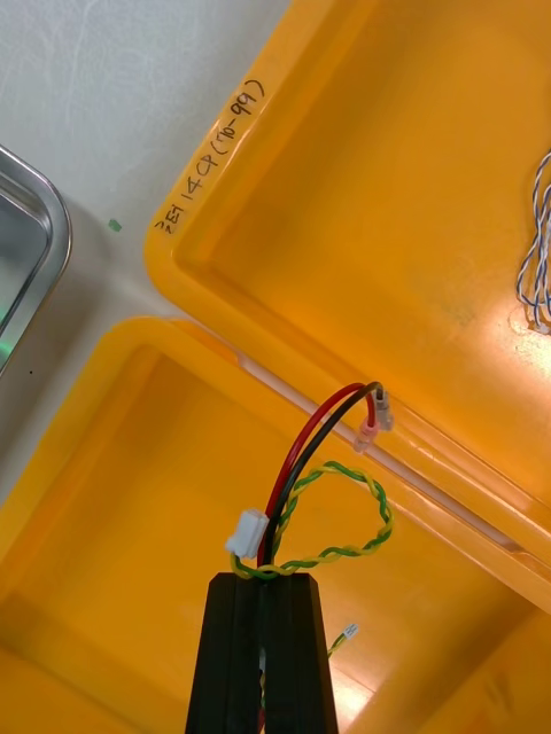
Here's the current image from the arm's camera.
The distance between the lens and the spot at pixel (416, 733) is 33 centimetres.
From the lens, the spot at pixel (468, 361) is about 28 centimetres away.
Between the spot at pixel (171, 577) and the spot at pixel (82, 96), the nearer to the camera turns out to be the spot at pixel (82, 96).
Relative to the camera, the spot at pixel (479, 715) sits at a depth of 30 centimetres.
